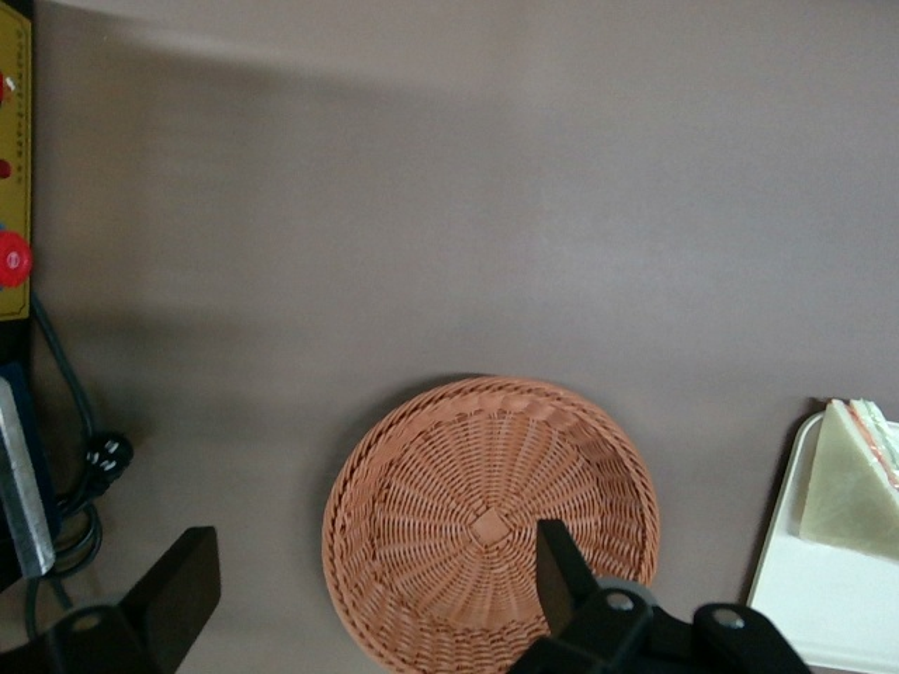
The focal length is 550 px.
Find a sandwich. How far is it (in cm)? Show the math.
Position in the image: (850, 511)
Edge pixels: (848, 546), (877, 407)
Size in pixels = sqrt((877 - 848)^2 + (546 - 407)^2) = 142 px
Physical size: about 13.9 cm
Depth = focal length * physical size / size in pixels = 550 * 13.9 / 142 = 53.8 cm
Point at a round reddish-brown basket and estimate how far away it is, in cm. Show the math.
Position in the image: (441, 494)
Edge pixels: (337, 610), (622, 432)
Size in pixels = sqrt((622 - 337)^2 + (610 - 432)^2) = 336 px
Physical size: about 28.7 cm
Depth = focal length * physical size / size in pixels = 550 * 28.7 / 336 = 47.0 cm
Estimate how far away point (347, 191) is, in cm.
47.1
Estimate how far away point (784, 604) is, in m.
0.56
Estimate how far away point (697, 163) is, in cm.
49.3
